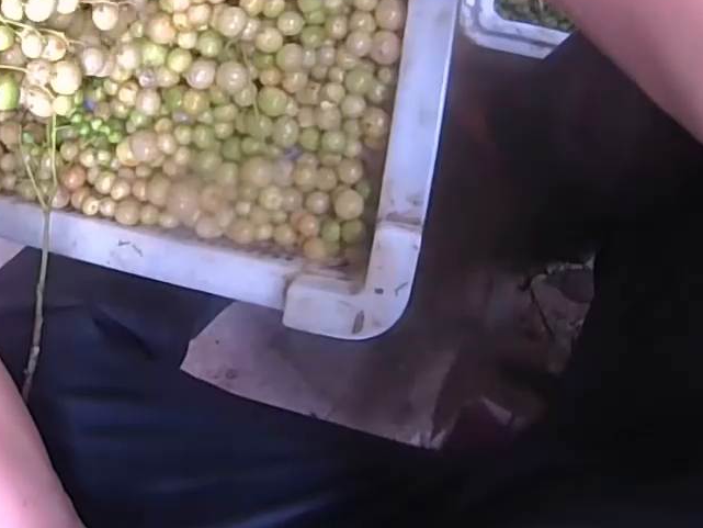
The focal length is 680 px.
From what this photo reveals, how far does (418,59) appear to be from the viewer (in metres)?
0.325

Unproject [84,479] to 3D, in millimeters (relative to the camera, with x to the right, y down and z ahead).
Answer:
(-133, 115, 319)

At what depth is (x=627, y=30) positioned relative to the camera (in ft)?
0.704

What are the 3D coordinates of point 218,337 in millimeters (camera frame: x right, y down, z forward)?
(-147, 83, 744)

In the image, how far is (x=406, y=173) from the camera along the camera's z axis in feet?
1.117

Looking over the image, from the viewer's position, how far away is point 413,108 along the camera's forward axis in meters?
0.332

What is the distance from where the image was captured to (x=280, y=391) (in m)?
0.746

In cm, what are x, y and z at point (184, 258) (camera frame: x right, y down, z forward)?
(-9.3, -0.3, 36.9)

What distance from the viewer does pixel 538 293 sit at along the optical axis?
0.699 metres

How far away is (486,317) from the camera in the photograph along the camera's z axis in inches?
27.95

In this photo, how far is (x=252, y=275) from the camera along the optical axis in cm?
36.7

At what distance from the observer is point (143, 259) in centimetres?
37.2
